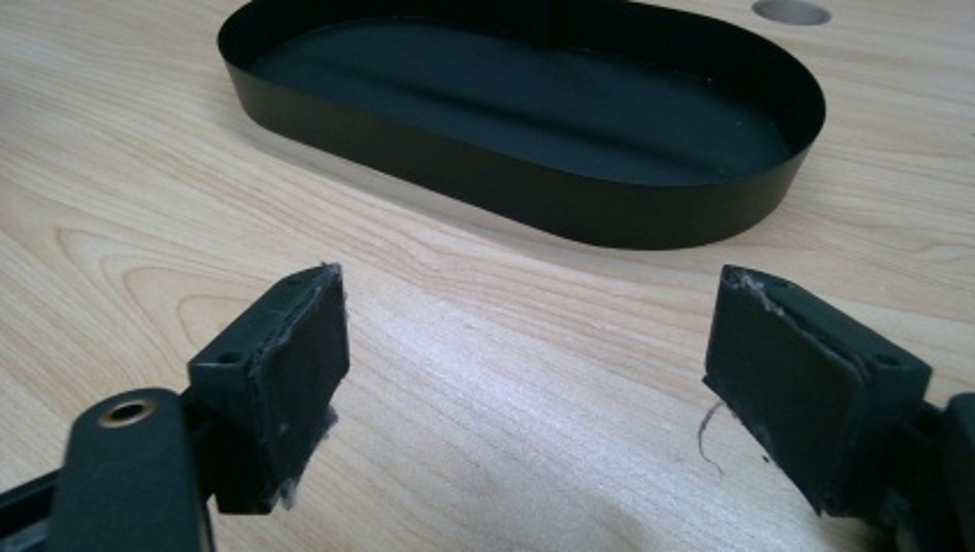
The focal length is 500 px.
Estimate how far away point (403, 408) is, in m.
0.143
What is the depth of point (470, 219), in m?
0.198
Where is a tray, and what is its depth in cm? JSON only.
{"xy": [615, 120], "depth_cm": 24.5}
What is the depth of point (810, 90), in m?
0.207
